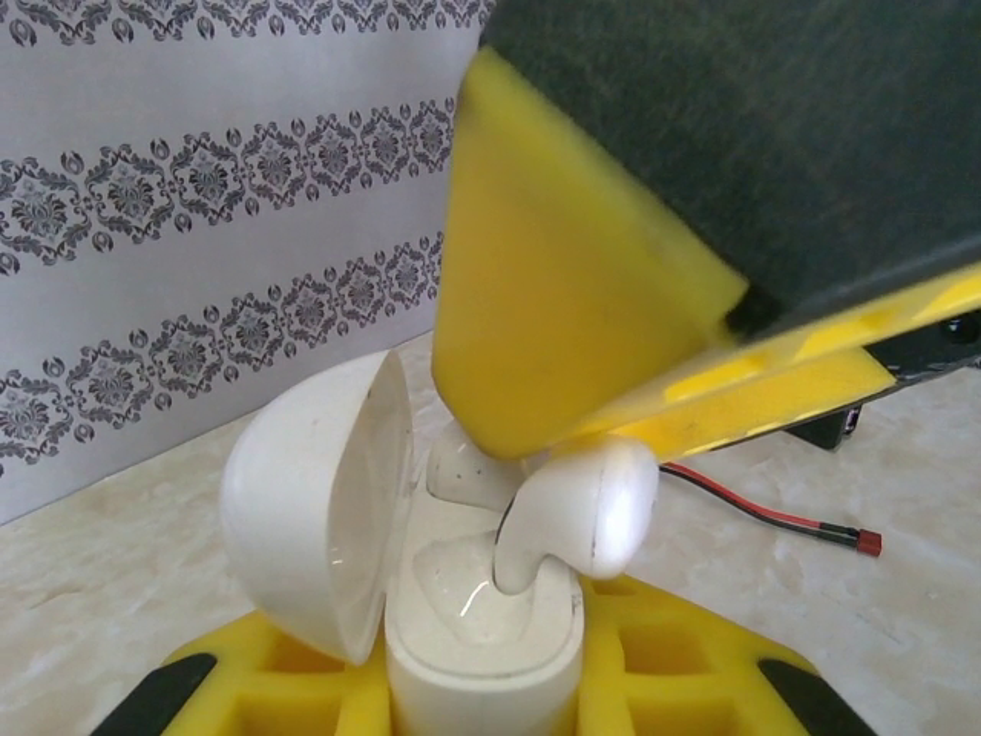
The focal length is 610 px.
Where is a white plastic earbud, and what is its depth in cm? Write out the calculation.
Location: (580, 512)
Opposite edges: (500, 526), (654, 499)
Size in pixels = sqrt((654 - 500)**2 + (526 - 499)**2) = 156 px
Real size ~ 1.7 cm
Distance = focal length * real size / size in pixels = 610 * 1.7 / 156 = 6.6 cm
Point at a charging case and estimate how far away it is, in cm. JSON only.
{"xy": [342, 543], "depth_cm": 5.7}
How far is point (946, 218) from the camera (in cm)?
3.7
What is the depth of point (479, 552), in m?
0.068
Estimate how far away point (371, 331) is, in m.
0.632
